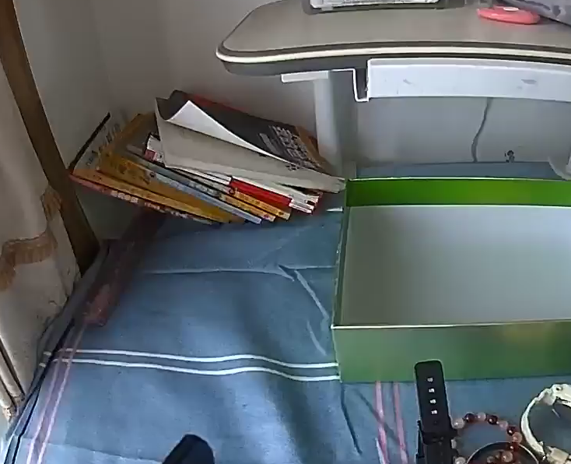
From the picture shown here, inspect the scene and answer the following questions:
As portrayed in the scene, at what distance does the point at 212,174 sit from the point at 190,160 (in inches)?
2.61

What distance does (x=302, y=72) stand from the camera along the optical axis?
349mm

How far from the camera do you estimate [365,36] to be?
348 mm

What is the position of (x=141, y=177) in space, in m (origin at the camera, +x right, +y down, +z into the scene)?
(-0.176, -0.068, 0.563)

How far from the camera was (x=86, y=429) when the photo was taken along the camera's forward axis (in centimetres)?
39.4

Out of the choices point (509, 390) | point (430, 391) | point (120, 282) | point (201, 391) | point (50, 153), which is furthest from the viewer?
point (120, 282)

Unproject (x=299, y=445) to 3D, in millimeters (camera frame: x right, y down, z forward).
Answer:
(6, 163, 345)

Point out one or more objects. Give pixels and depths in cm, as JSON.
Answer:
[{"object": "empty green box", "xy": [488, 344], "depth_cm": 33.1}, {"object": "cream watch", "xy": [562, 422], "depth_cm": 31.3}, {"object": "black watch", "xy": [433, 439], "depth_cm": 26.4}, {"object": "small raised desk", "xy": [469, 49], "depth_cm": 31.8}]

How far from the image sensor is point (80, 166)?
54.5cm

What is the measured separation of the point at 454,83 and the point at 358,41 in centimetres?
7.8

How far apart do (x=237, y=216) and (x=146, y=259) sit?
0.124m

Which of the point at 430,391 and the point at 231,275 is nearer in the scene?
the point at 430,391

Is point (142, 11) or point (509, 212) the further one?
point (142, 11)

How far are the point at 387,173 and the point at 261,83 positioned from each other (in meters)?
0.216

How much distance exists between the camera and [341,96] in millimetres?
639

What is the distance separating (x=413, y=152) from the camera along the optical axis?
2.238ft

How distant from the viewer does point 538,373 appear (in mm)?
347

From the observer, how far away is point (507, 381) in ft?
1.169
